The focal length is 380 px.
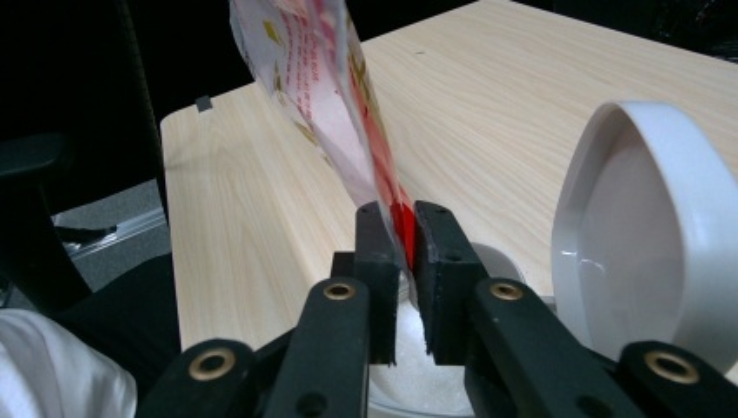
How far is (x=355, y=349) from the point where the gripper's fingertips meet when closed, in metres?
0.06

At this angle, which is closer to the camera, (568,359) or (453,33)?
(568,359)

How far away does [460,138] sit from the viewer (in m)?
0.39

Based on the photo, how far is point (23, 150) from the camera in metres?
0.40

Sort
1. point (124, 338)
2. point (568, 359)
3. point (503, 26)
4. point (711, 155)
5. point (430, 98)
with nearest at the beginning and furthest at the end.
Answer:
point (568, 359) < point (711, 155) < point (124, 338) < point (430, 98) < point (503, 26)

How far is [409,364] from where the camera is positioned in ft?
0.74

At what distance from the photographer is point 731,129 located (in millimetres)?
330

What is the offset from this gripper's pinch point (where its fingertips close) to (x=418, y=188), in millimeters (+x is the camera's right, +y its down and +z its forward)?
(37, -24, 234)

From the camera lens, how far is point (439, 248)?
8.2 cm

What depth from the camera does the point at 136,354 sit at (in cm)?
35.6

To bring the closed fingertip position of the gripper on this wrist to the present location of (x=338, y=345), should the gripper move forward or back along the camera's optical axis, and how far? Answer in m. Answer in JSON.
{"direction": "back", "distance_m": 0.055}

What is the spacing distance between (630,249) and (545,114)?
321 mm

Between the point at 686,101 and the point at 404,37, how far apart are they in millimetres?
383

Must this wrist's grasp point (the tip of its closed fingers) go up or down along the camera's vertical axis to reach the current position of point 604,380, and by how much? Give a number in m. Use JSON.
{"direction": "down", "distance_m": 0.017}

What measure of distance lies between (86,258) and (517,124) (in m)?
1.42

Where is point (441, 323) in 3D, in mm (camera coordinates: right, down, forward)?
(15, 24, 79)

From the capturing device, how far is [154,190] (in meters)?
1.44

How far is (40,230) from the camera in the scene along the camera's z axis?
440 mm

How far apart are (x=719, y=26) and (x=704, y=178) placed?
2.03 meters

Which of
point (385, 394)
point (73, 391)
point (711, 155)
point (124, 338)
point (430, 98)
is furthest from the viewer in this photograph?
point (430, 98)

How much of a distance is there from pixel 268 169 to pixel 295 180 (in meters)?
0.04

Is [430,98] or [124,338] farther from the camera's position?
[430,98]

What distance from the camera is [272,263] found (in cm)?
31.4

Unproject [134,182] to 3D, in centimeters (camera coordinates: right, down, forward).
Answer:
(-83.0, -9.4, 133.7)

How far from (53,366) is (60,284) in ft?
0.83

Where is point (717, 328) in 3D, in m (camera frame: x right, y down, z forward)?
(0.062, 0.021, 0.066)

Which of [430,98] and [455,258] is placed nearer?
[455,258]
